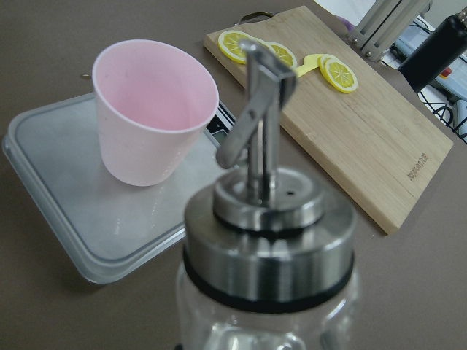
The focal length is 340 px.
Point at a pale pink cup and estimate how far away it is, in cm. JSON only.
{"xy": [157, 95], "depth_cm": 25.1}
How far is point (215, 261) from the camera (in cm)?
17.3
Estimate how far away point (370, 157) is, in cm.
42.1
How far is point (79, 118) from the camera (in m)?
0.270
